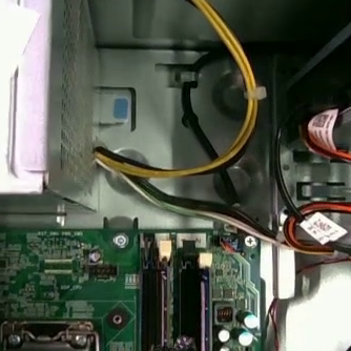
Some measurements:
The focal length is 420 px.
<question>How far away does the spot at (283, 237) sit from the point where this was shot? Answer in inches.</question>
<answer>9 in</answer>
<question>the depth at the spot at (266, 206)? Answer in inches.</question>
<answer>10 in</answer>
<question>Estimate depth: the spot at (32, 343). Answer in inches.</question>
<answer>8 in</answer>
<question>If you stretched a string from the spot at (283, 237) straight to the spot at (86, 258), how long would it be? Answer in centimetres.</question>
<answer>11 cm</answer>
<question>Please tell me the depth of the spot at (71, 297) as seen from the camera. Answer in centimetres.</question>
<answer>22 cm</answer>
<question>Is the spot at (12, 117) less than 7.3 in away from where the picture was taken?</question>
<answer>yes</answer>
